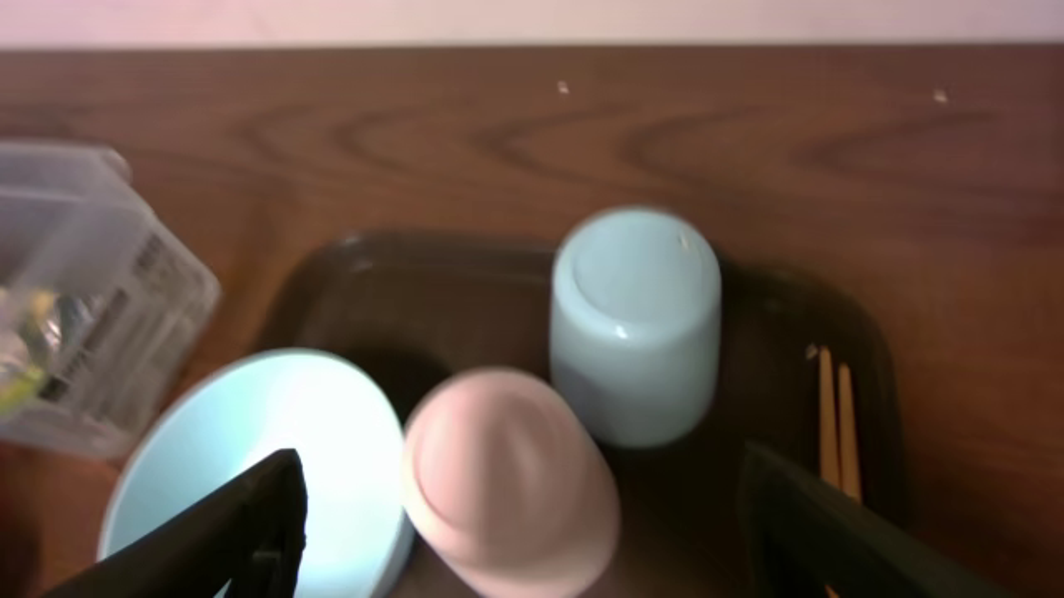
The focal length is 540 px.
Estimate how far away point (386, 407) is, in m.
0.220
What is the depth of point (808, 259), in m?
0.273
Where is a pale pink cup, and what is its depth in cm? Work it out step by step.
Location: (507, 480)
Edge pixels: (432, 547), (585, 432)
Apparent span = sqrt((585 - 432)^2 + (547 - 432)^2) = 191 px
Physical span: about 5.4 cm
Depth = focal length * physical span / apparent span = 540 * 5.4 / 191 = 15.3 cm
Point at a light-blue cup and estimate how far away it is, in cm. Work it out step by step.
Location: (637, 268)
Edge pixels: (551, 328), (719, 328)
Apparent span = 719 - 551 = 168 px
Physical span: about 5.9 cm
Depth = focal length * physical span / apparent span = 540 * 5.9 / 168 = 19.0 cm
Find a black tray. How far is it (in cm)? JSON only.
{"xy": [423, 304], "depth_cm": 29.1}
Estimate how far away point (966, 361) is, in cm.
23.4
